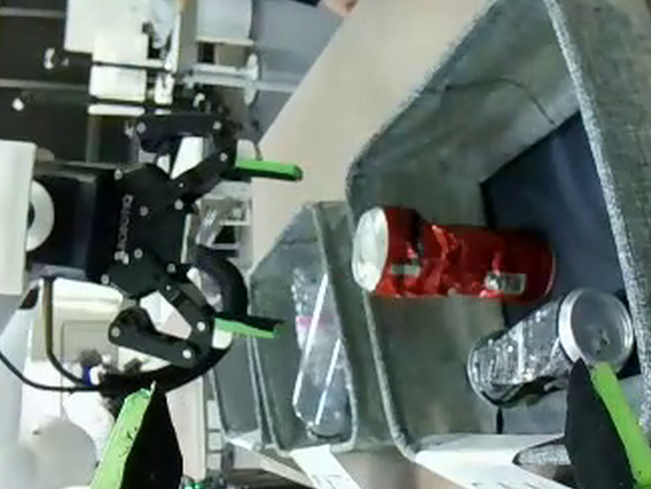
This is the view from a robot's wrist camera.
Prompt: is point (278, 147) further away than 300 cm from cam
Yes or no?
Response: No

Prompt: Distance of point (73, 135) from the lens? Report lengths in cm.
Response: It's roughly 555.9 cm from the lens.

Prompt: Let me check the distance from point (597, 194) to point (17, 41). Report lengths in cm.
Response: 549.1 cm

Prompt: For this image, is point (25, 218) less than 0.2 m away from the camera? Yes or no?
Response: No

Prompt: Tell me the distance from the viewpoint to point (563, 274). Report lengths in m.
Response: Estimated at 0.459 m.

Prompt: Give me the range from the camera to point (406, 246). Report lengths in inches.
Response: Close to 17.2 in.

